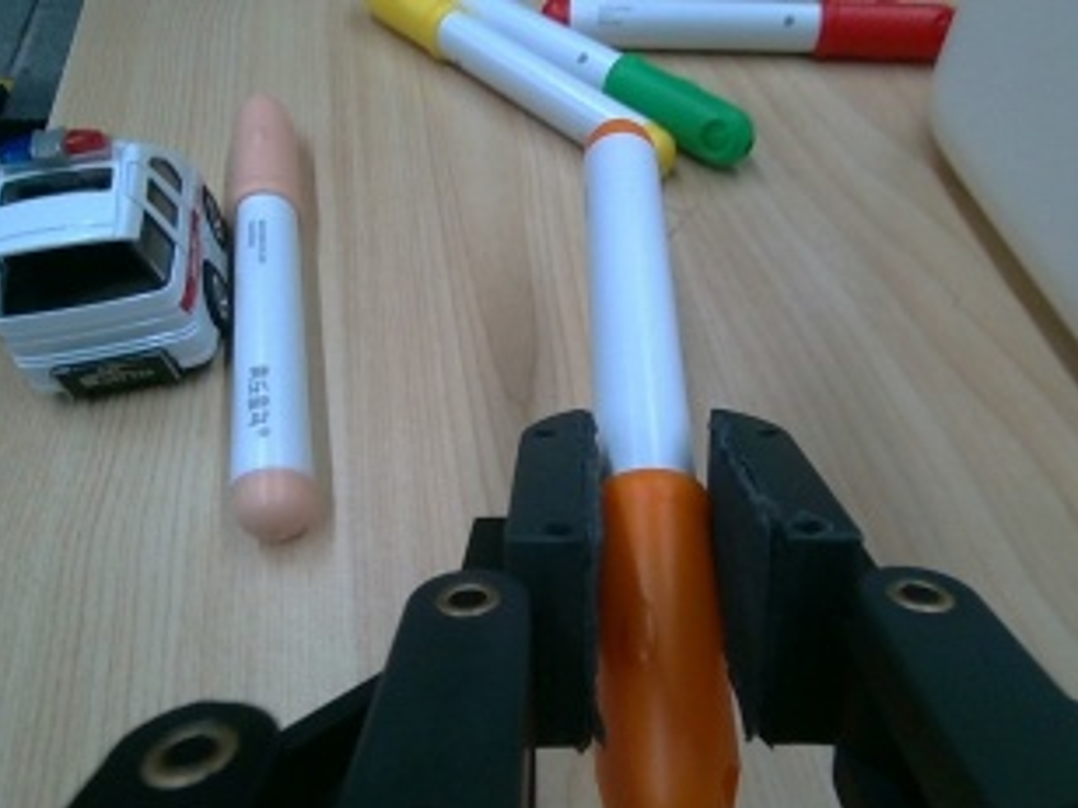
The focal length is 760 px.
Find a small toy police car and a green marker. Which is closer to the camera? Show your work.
Small toy police car: at (99, 257), depth: about 14.8 cm
Green marker: at (708, 127), depth: about 20.4 cm
Compare the depths: 14.8 < 20.4
Answer: small toy police car
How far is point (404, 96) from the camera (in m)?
0.235
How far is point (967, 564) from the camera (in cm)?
15.0
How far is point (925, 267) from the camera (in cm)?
19.7
